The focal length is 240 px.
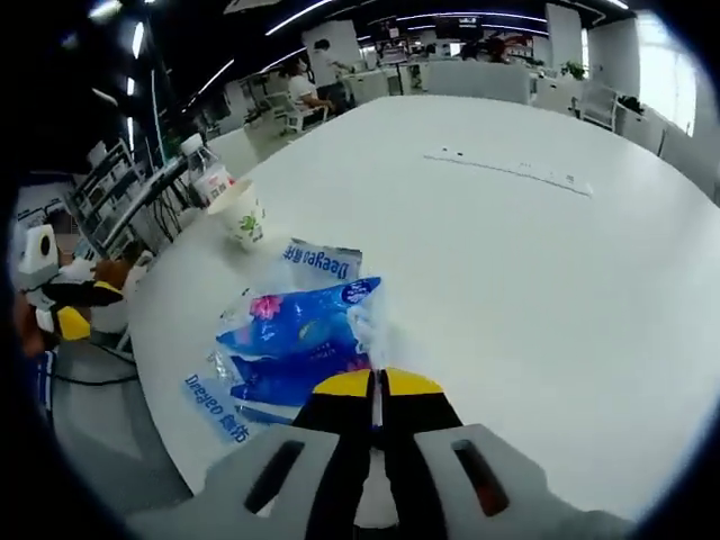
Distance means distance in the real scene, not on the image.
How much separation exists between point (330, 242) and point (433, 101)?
2.358ft

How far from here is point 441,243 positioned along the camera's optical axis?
0.235m

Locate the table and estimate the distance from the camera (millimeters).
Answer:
[540,259], 193 millimeters

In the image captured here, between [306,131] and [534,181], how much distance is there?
252.7cm

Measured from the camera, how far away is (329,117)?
7.442 feet

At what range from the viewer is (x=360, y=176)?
36.7 cm

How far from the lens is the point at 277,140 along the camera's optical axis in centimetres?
361.9

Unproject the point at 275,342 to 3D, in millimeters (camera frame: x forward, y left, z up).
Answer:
(145, 63, -53)

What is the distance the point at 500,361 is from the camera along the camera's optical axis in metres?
0.147

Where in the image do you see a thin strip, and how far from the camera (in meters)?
(512, 169), 0.302 meters

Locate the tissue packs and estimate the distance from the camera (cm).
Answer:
(294, 339), 14.1 cm

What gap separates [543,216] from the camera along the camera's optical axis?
0.743 feet

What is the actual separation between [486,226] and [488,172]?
127 mm

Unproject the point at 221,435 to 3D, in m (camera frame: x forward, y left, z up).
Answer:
(0.142, 0.136, -0.157)

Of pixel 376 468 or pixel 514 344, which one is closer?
pixel 376 468

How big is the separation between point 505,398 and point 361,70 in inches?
178.21

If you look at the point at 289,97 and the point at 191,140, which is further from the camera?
the point at 289,97

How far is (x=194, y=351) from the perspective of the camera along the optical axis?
0.689 feet

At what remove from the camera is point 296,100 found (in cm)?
199.6

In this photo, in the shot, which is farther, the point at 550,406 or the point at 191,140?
the point at 191,140
